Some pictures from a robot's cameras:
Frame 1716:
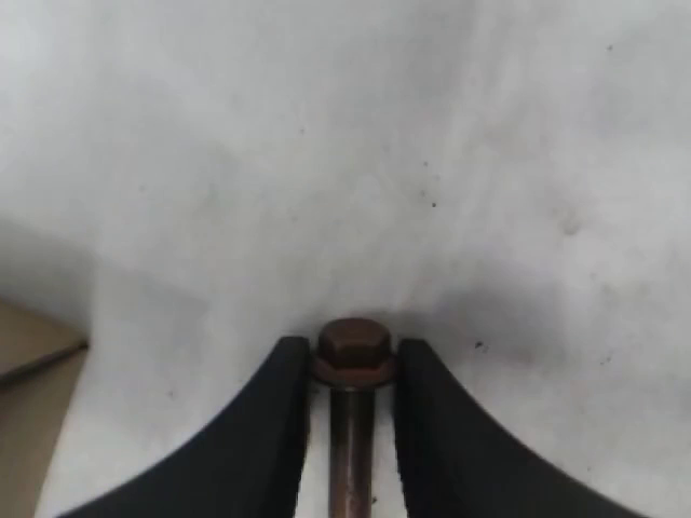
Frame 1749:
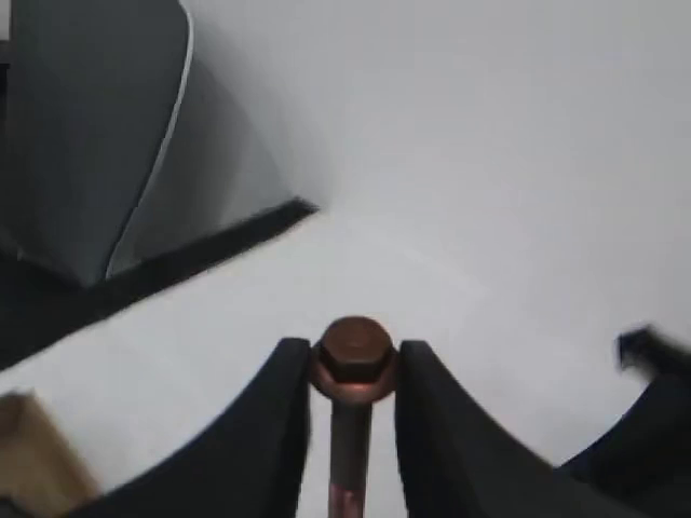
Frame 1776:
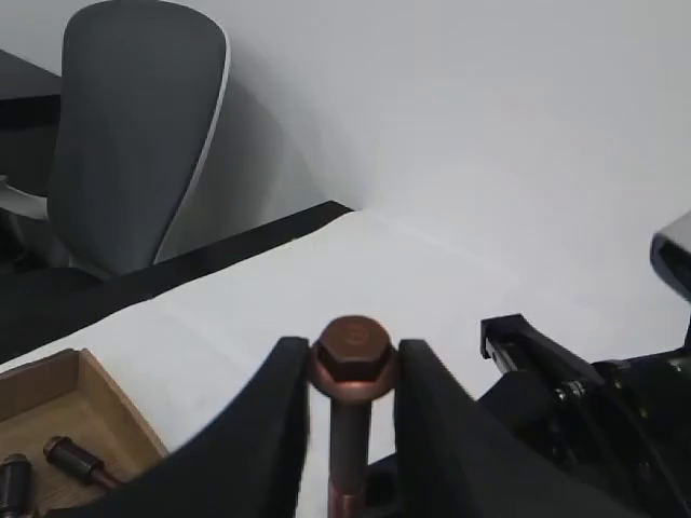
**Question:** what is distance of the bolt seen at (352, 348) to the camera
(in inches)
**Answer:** 4.4 inches

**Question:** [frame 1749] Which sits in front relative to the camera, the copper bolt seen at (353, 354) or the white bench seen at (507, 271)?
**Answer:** The copper bolt

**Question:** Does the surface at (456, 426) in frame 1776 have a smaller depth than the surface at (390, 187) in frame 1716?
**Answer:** Yes

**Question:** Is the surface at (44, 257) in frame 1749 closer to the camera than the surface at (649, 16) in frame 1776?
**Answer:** No

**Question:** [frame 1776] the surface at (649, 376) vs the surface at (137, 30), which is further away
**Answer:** The surface at (137, 30)

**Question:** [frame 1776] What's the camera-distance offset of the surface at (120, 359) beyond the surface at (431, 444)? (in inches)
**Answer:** 16.0 inches

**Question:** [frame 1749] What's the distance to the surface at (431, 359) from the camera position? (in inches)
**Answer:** 4.1 inches

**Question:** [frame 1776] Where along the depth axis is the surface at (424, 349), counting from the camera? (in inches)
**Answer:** 4.4 inches

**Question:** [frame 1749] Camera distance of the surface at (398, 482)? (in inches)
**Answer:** 17.8 inches

